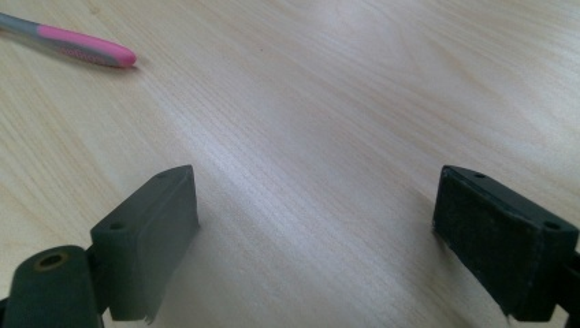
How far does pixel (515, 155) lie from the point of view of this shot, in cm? I'd say 11.5 cm.
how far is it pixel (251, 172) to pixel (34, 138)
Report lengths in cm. Looks like 9.2 cm.
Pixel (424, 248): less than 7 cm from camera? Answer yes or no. no
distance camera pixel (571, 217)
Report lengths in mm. It's about 103 mm away.
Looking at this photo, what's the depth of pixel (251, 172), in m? Pixel (251, 172) sits about 0.113 m away.
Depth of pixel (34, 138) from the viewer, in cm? That's 12.1 cm.
